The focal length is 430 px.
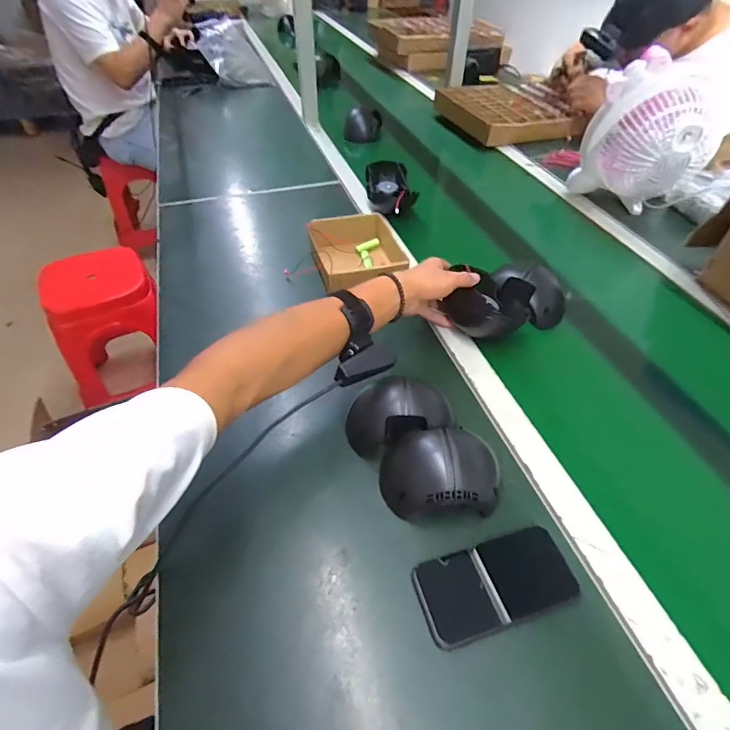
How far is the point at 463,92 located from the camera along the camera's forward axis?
1220mm

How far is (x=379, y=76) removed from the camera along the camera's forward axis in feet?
4.616

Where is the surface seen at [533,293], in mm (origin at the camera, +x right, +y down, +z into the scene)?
(251, -106, 640)

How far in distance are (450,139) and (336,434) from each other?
0.859 meters

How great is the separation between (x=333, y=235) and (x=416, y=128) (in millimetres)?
526

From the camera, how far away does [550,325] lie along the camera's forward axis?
659 millimetres

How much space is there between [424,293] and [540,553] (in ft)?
1.083

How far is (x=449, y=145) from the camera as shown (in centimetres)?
107.9

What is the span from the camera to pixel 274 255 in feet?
4.395

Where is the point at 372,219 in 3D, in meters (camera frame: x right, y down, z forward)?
(0.015, -0.292, 0.862)

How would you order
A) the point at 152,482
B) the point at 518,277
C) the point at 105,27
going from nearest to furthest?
the point at 152,482 < the point at 518,277 < the point at 105,27

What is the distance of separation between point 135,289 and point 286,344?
1.128 m

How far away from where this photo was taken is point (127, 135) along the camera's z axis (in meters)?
1.674

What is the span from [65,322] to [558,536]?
1320 mm

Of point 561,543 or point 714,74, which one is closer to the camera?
point 561,543

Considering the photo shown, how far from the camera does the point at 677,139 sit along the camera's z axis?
769mm

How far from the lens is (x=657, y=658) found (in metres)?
0.373

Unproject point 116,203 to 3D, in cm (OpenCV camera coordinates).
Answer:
(-104.0, -67.8, 180.2)

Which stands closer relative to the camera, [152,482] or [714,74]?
[152,482]

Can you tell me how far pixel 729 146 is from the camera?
2.046 metres

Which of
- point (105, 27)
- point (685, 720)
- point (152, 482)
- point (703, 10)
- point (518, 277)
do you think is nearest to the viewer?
point (152, 482)

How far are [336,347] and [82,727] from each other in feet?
1.118

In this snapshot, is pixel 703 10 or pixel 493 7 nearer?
pixel 703 10
